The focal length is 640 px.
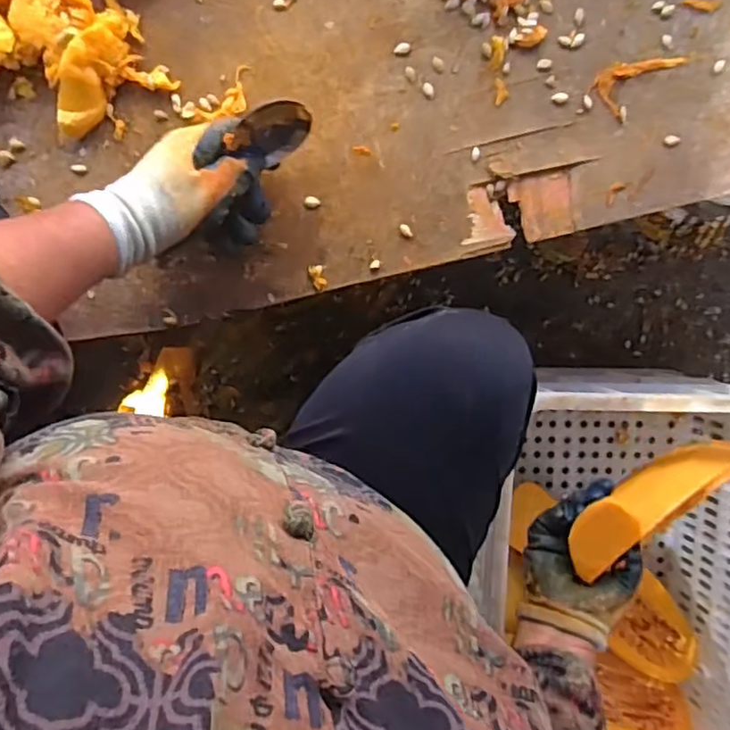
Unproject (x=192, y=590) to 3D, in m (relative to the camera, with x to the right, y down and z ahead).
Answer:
(-0.060, 0.078, 0.218)

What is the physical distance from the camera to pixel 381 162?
21.00 inches

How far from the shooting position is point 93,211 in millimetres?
405

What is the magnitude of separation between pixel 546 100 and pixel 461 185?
9.8 centimetres

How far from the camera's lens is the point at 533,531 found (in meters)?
0.625

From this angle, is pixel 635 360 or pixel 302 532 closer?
pixel 302 532

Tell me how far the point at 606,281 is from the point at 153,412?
63.4 cm

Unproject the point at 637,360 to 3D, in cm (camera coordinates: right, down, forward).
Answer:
(37.4, -0.6, 90.5)

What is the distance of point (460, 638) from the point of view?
0.985 feet

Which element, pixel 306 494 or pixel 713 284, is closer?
pixel 306 494

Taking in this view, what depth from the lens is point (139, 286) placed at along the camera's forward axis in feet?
1.742

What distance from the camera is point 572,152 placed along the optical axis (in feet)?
1.792

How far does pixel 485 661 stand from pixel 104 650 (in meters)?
0.185

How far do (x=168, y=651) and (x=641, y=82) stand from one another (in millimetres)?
561

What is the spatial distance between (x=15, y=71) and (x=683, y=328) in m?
0.838

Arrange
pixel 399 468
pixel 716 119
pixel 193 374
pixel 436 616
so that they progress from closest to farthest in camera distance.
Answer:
pixel 436 616 → pixel 399 468 → pixel 716 119 → pixel 193 374

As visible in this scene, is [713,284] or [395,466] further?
[713,284]

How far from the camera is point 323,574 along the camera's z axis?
0.859ft

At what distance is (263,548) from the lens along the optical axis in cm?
25.6

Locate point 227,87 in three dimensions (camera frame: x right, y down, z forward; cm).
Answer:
(-11.3, -22.5, 51.8)

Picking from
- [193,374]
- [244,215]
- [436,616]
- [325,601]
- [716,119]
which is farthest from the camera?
[193,374]

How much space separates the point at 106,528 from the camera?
23.4 cm

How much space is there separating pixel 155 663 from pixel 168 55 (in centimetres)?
47.4
